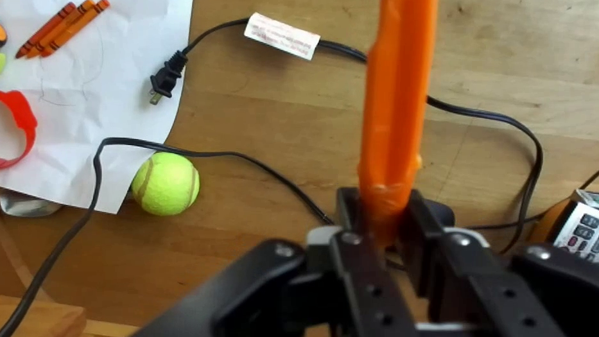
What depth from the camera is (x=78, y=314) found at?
35.1cm

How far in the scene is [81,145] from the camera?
0.489m

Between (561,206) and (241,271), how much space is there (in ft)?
1.432

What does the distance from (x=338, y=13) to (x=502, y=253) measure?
0.914 ft

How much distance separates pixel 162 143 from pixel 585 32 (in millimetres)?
406

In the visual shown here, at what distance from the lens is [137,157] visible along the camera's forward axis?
45.0 cm

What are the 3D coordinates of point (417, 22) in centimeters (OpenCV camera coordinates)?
(3.1, -3.9, 12.6)

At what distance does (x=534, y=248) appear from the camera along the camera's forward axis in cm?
12.1

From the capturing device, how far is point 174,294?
526 millimetres

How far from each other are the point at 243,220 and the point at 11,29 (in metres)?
0.302

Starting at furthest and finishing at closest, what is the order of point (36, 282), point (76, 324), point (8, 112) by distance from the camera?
point (8, 112) → point (76, 324) → point (36, 282)

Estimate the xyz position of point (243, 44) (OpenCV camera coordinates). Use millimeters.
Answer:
(-55, -121, 459)

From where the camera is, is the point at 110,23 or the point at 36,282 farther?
the point at 110,23

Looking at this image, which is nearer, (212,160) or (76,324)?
(76,324)

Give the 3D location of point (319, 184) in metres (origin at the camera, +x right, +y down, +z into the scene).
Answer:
(0.020, 0.017, 0.485)

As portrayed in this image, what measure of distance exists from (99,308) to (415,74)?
519 mm

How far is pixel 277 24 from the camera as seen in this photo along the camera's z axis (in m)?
0.431

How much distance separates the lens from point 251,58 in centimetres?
46.2

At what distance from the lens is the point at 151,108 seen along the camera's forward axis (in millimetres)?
473

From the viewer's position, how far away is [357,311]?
0.091 meters

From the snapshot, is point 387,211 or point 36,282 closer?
point 387,211

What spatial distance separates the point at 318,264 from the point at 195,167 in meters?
0.383

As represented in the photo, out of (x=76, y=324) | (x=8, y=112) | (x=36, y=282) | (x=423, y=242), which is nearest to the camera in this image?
(x=423, y=242)
